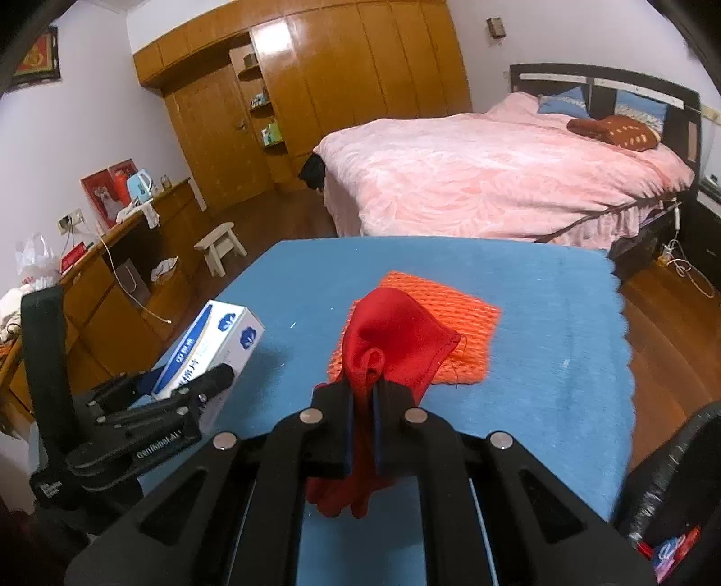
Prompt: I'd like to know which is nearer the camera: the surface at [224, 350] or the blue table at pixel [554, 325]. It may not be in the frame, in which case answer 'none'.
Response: I'd say the surface at [224, 350].

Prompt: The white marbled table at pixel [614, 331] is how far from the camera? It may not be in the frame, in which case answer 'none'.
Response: none

